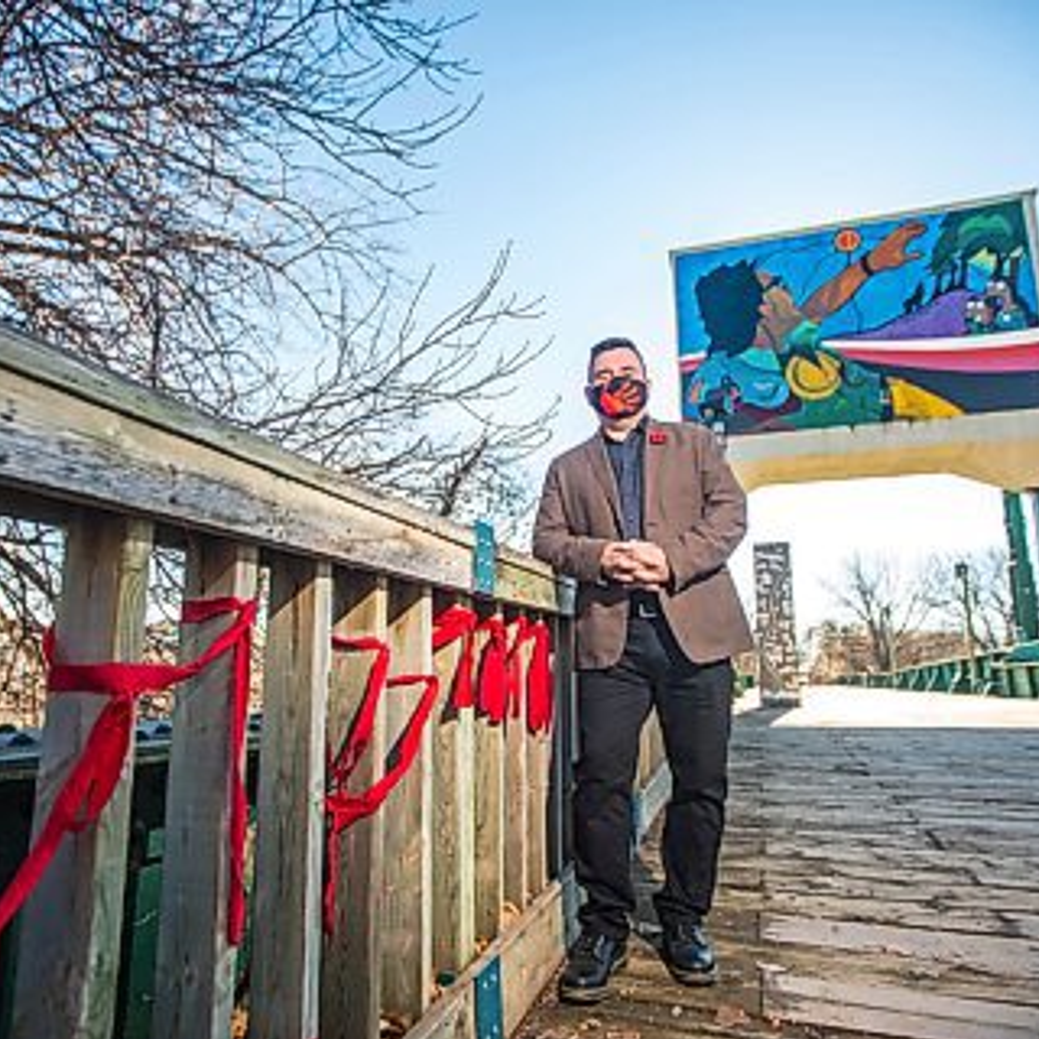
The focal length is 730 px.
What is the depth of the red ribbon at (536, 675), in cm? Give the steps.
Edges: (534, 620), (538, 734)
Actual size ~ 37.6 cm
Size in pixels = sqrt((538 - 534)**2 + (734 - 620)**2) = 114 px
Distance from the camera = focal length * actual size / size in pixels = 730 * 37.6 / 114 = 240.8 cm
